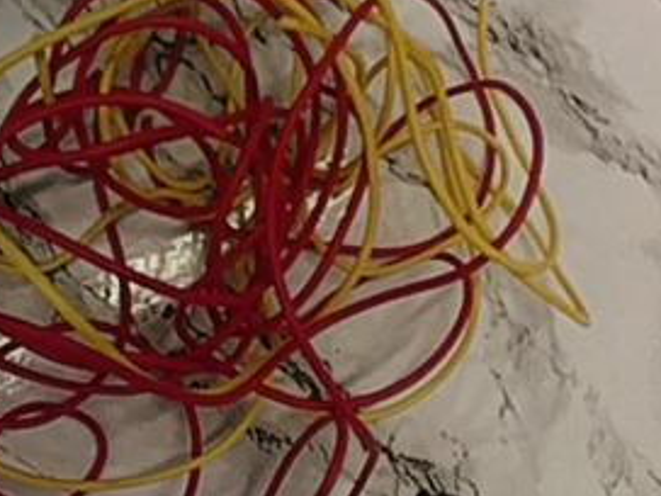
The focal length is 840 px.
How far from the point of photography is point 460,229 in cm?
17.4

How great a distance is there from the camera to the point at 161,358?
160 mm

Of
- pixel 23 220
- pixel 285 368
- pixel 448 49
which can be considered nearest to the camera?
pixel 23 220

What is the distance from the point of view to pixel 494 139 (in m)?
0.190

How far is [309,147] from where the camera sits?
161 mm

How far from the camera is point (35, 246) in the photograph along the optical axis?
0.158 meters

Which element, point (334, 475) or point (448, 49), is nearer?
point (334, 475)

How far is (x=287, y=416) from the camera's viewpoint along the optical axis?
170 mm

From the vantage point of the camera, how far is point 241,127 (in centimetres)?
16.0

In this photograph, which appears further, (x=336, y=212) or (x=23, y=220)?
(x=336, y=212)

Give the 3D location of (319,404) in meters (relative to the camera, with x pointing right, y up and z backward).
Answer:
(-0.002, -0.032, -0.170)

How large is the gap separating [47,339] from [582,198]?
0.127 m

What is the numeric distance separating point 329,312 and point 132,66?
6.4 cm

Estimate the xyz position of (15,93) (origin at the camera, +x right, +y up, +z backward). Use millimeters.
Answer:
(-64, 31, -160)

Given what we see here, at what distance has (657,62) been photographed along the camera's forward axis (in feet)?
0.694

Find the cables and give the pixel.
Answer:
(198, 275)

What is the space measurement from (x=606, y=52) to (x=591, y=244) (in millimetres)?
50

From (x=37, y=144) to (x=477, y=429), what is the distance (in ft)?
0.367
